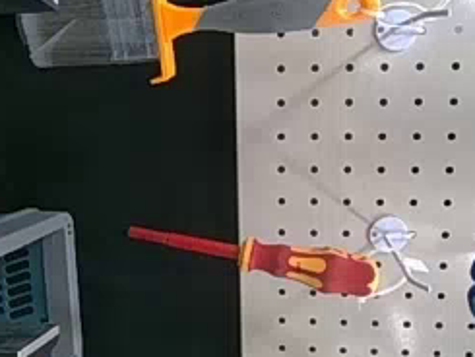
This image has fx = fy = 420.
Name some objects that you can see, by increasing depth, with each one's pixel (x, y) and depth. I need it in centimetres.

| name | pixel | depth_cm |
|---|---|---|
| red screwdriver | [326, 270] | 29.0 |
| white hook | [386, 233] | 37.1 |

